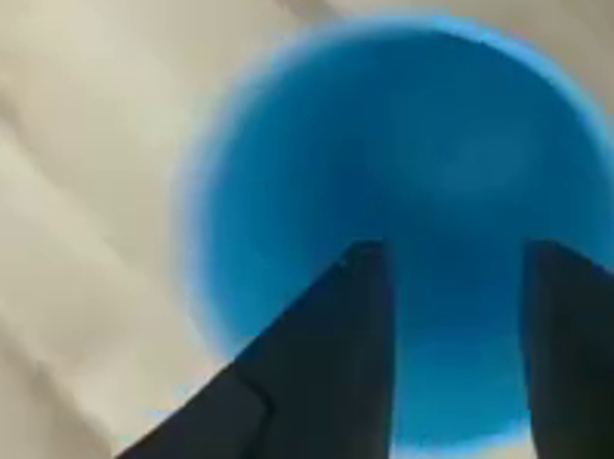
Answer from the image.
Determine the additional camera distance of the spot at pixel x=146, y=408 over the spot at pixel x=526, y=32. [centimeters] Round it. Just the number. 4
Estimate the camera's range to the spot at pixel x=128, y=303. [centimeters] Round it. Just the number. 29
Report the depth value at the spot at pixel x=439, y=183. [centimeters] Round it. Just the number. 26
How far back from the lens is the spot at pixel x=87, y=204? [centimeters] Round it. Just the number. 29
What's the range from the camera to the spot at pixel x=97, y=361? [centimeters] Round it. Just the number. 30
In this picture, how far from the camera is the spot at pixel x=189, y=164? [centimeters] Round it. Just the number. 28
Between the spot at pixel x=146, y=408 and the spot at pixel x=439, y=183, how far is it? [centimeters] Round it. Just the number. 11
